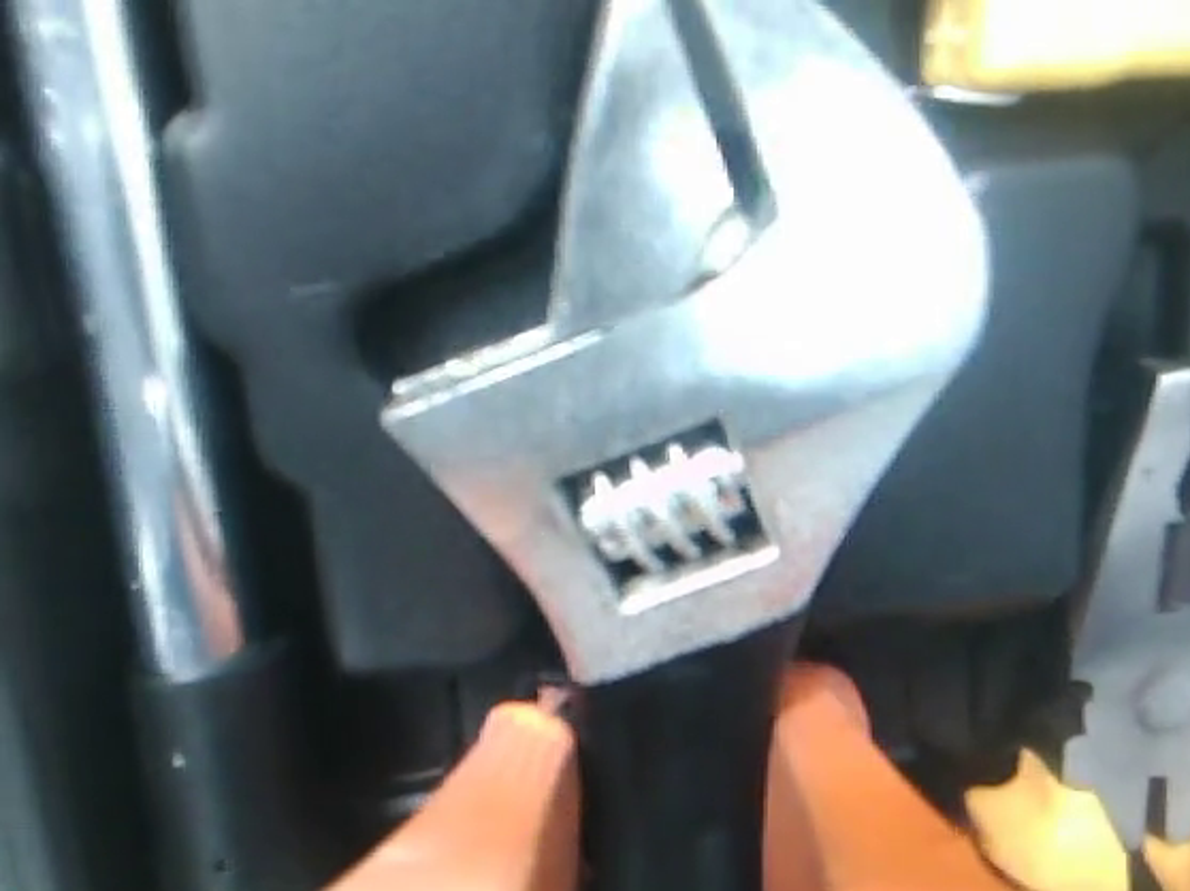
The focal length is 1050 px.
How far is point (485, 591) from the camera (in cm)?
10.4
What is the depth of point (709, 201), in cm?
8.8
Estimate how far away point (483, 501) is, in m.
0.096
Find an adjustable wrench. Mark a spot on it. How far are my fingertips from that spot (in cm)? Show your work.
Where the fingertips would meet: pixel (674, 748), depth: about 12.0 cm
Adjustable wrench: pixel (666, 452), depth: about 9.5 cm
Ahead = object depth - fingertip depth = 9.5 - 12.0 = -2.5 cm
Right of the fingertips: about -0.1 cm
Down from the fingertips: about -3.3 cm
Straight-line distance = sqrt(ahead^2 + right^2 + down^2) = sqrt((-2.5)^2 + (-0.1)^2 + (-3.3)^2) = 4.1 cm
